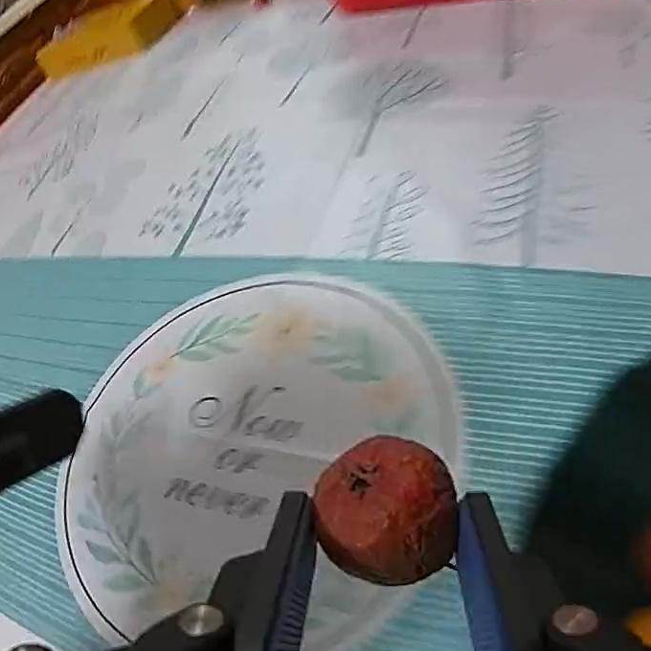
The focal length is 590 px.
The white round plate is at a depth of 27.1 centimeters.
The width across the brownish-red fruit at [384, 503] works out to 2.8 centimeters.
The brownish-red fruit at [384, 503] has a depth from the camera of 11.0 centimeters.
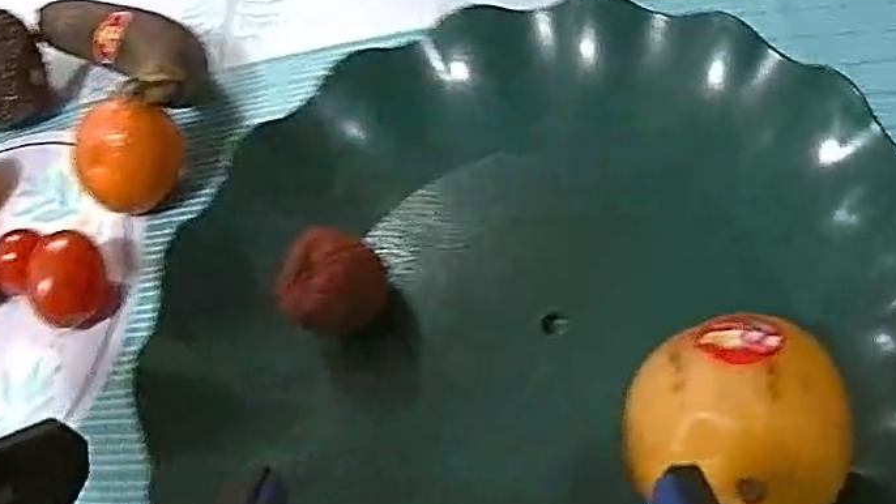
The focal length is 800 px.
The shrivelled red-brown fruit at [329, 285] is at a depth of 22.1 centimeters.
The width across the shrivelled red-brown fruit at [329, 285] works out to 3.2 centimeters.
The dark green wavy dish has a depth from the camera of 25.4 centimeters.
